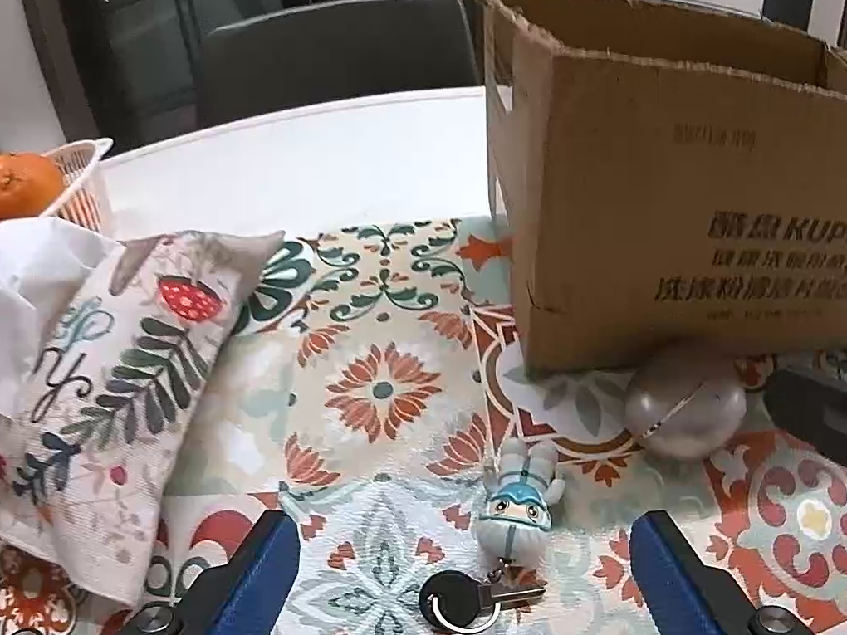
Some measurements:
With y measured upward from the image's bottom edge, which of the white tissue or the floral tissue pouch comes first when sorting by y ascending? the floral tissue pouch
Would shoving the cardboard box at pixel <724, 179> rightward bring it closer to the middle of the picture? no
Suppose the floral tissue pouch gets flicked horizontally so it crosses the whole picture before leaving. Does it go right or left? right
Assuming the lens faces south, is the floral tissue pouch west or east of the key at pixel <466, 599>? east
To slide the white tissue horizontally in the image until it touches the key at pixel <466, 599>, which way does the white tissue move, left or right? right
